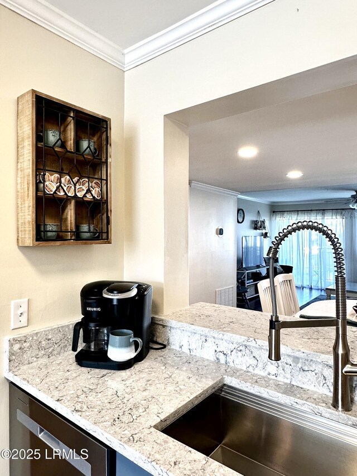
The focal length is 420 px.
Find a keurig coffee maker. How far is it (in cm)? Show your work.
Location: (111, 317)
Opposite edges: (85, 366), (133, 283)
Size in pixels = √((133 − 85)² + (366 − 283)²) = 96 px
Actual size ≈ 33.1 cm
Distance = focal length × actual size / size in pixels = 420 × 33.1 / 96 = 144.8 cm
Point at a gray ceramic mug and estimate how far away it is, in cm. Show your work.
Location: (122, 345)
Opposite edges: (112, 360), (132, 331)
Size in pixels = √((132 − 112)² + (360 − 331)²) = 35 px
Actual size ≈ 11.7 cm
Distance = focal length × actual size / size in pixels = 420 × 11.7 / 35 = 140.4 cm
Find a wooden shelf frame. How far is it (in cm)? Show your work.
Location: (61, 165)
Opposite edges: (54, 98), (67, 244)
Size in pixels = √((67 − 54)² + (244 − 98)²) = 147 px
Actual size ≈ 51.4 cm
Distance = focal length × actual size / size in pixels = 420 × 51.4 / 147 = 146.9 cm
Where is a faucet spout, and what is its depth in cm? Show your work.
Location: (339, 321)
Opposite edges: (297, 222), (341, 410)
Size in pixels = √((341 − 297)² + (410 − 222)²) = 193 px
Actual size ≈ 51.7 cm
Distance = focal length × actual size / size in pixels = 420 × 51.7 / 193 = 112.5 cm
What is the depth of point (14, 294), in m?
1.399
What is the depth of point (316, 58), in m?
1.235
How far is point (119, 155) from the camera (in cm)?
174.1
